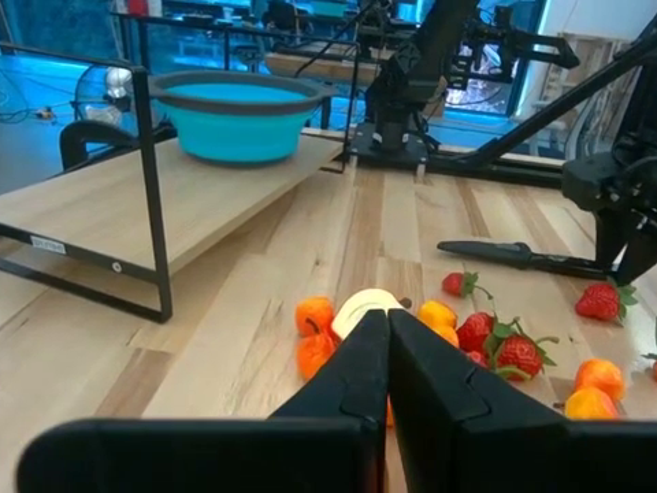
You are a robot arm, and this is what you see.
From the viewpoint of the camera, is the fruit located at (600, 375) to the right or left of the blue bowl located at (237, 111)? right
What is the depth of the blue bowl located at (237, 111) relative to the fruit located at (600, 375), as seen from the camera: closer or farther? farther
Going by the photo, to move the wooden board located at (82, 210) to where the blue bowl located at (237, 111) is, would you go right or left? right
